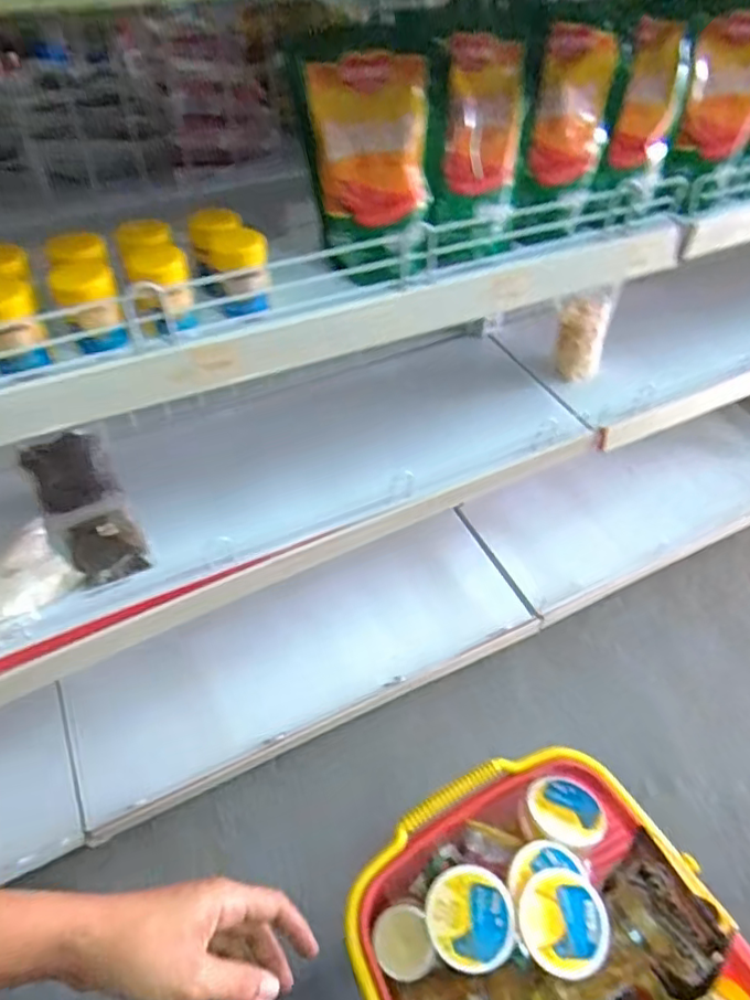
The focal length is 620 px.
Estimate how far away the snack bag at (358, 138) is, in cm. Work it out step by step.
Edges: (367, 49), (367, 229)
Actual size ≈ 15.1 cm
Size in the image = 229 - 49 = 180 px
Depth = focal length * actual size / size in the image = 620 * 15.1 / 180 = 52.0 cm
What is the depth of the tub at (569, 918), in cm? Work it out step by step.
Edges: (563, 869), (563, 980)
Actual size ≈ 9.1 cm
Size in the image = 980 - 869 = 111 px
Depth = focal length * actual size / size in the image = 620 * 9.1 / 111 = 50.8 cm
